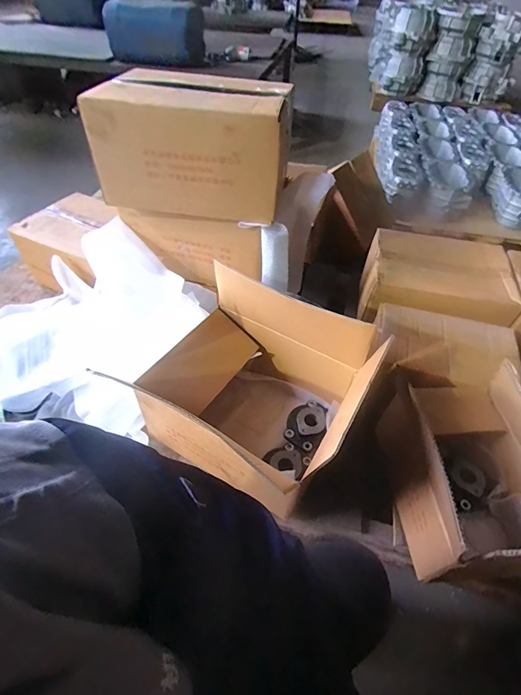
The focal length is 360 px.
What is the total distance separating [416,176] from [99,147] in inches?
51.86

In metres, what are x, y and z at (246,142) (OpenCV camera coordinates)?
(-0.027, -0.385, 0.678)

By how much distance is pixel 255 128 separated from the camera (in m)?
0.66

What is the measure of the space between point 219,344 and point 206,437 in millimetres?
225

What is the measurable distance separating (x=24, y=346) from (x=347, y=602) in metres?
0.89

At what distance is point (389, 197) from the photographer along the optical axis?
154.0cm

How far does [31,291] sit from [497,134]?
2381 millimetres

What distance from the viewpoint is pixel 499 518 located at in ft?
2.36

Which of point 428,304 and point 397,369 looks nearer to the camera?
point 397,369

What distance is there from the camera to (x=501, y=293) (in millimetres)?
931

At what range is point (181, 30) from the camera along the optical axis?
185.9 cm

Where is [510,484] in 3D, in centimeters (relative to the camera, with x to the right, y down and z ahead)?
(49.4, 27.0, 71.4)

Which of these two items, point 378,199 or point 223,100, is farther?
point 378,199

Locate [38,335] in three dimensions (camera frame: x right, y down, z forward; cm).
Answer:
(-55.1, -3.0, 89.6)

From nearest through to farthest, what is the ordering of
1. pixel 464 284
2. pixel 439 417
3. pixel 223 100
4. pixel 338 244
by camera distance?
1. pixel 223 100
2. pixel 439 417
3. pixel 464 284
4. pixel 338 244

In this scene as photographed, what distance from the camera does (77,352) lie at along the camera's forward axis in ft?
2.95

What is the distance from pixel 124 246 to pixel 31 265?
1.584 feet

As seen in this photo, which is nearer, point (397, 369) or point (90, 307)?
point (397, 369)

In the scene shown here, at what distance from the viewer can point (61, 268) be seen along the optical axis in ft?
3.31

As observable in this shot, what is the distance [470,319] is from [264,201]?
61.5 cm

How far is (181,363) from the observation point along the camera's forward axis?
76.3 centimetres

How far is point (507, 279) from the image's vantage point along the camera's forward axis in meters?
0.97

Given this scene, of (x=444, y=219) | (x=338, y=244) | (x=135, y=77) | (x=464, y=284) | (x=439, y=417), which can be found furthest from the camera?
(x=444, y=219)
